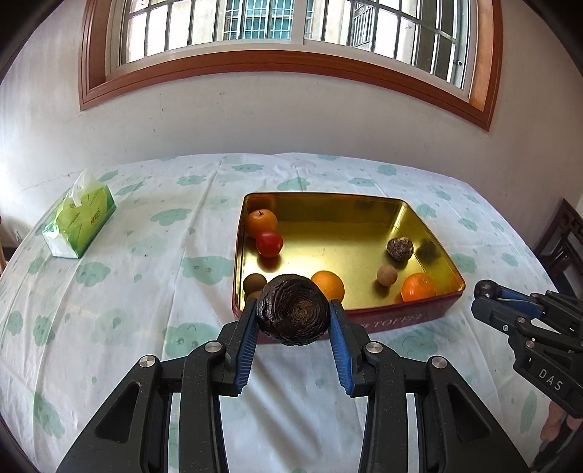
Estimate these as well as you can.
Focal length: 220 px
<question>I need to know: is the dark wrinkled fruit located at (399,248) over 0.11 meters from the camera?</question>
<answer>Yes</answer>
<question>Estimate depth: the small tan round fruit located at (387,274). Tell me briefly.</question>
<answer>That's 0.232 meters.</answer>
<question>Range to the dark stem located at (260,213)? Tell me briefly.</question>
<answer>Close to 0.272 meters.</answer>
